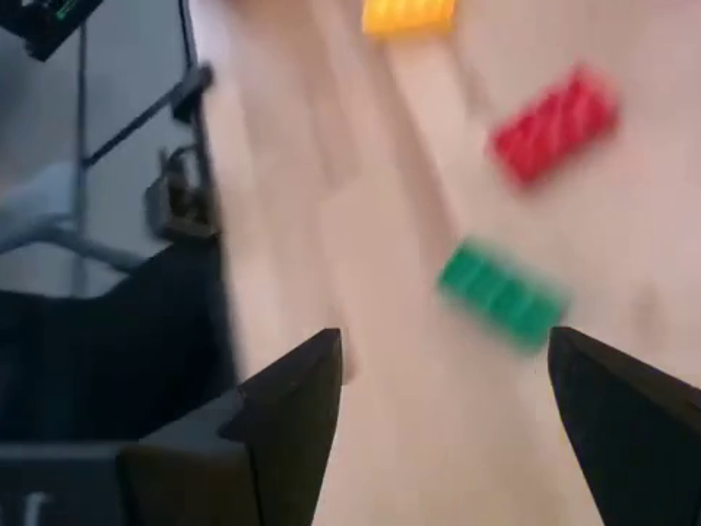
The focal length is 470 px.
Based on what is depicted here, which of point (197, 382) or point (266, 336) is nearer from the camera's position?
point (266, 336)

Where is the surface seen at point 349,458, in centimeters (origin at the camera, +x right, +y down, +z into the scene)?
(0.0, 11.8, 28.7)

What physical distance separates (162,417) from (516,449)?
0.29 meters

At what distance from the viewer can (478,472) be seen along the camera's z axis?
0.24m

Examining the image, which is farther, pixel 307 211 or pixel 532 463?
pixel 307 211

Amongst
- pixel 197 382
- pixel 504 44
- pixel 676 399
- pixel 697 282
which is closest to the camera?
pixel 676 399

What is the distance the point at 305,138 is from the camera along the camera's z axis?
0.38 m

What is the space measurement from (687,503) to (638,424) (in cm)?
1.2

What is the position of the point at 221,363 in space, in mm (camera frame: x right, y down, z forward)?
(-97, 76, 372)

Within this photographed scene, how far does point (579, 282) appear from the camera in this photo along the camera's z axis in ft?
0.77

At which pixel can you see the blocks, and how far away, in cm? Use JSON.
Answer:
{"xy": [503, 292], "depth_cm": 23.6}

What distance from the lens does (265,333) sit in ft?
1.16

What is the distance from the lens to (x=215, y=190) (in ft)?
1.40

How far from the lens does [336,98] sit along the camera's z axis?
0.37m

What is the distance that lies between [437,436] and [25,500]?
243mm

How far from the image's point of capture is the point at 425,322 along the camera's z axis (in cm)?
27.9

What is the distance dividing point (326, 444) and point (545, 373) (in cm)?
17.5

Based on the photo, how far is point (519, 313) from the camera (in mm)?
228
